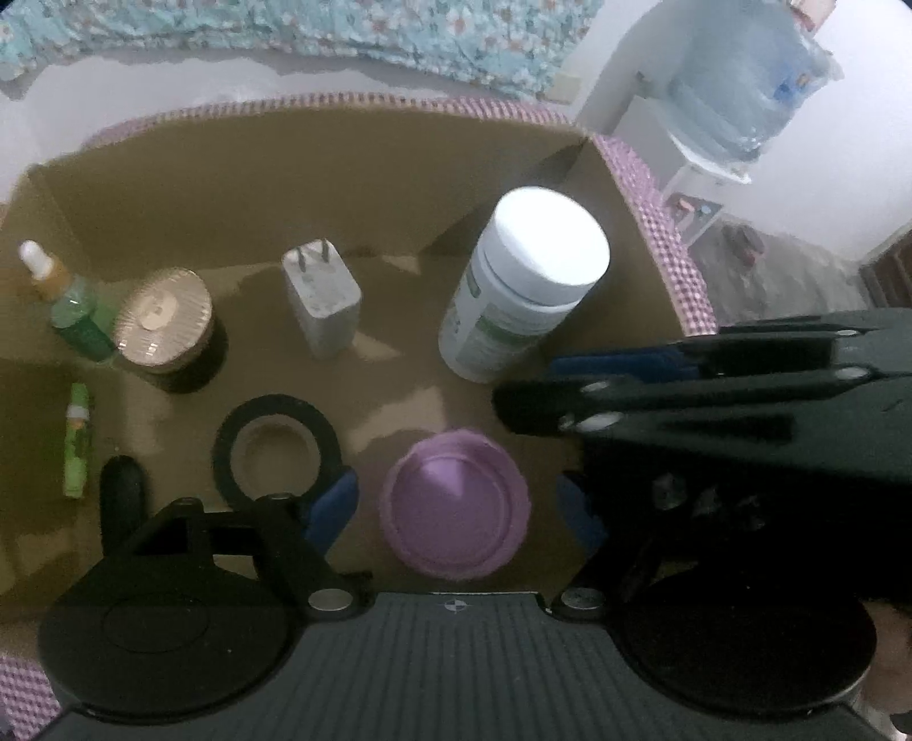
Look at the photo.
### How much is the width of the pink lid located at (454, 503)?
7.0 cm.

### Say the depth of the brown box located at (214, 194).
17.6 cm.

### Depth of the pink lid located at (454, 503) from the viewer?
20.4 cm.

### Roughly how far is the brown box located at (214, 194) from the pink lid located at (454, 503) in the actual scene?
19.9 cm.

